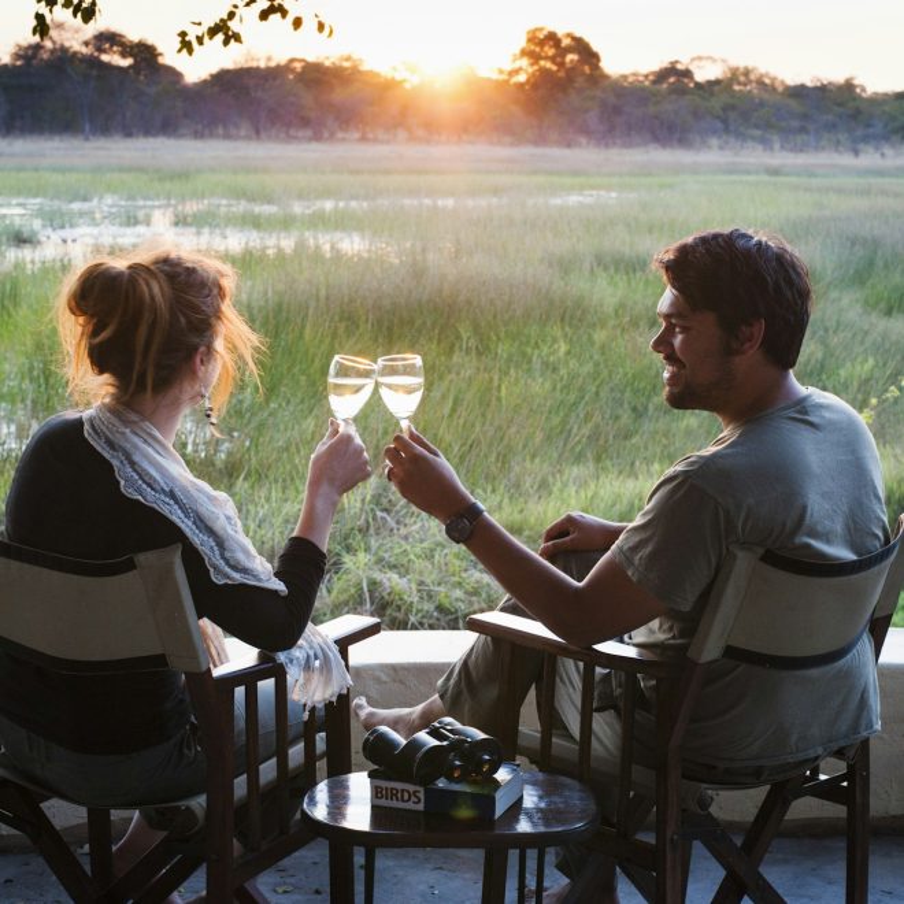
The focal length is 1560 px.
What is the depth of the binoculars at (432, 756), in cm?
205.1
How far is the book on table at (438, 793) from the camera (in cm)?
202.3
